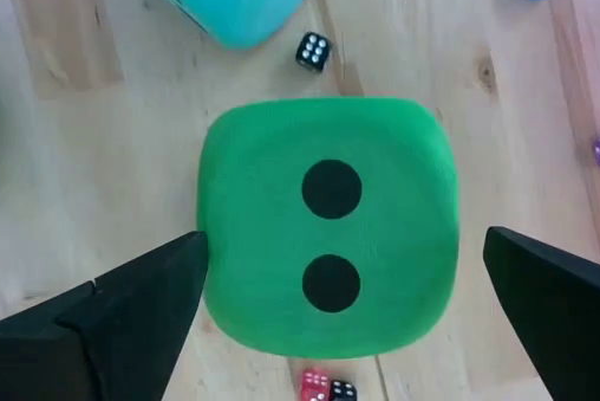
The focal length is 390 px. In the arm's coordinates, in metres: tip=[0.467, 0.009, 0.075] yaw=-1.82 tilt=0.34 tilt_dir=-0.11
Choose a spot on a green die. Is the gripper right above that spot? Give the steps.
Green die: pixel (327, 180)
Where the gripper would land: (357, 251)
Offset right in the image ≈ -0.008 m
Offset up in the image ≈ 0.021 m
Image right, in the arm's axes = (cos(yaw), sin(yaw)) = (cos(-1.82), sin(-1.82)) = (-0.247, -0.969)
Image up, in the arm's axes = (-sin(yaw), cos(yaw)) = (0.969, -0.247)
Move = offset right · image right + offset up · image up = -0.008 · (-0.247, -0.969) + 0.021 · (0.969, -0.247) = (0.022, 0.003) m
New position = tip + move = (0.467, 0.009) + (0.022, 0.003) = (0.489, 0.012) m
Distance to move = √(0.022² + 0.003²) = 0.022 m
Lined up (within 0.02 m)? 0.022 ≥ 0.02, so no
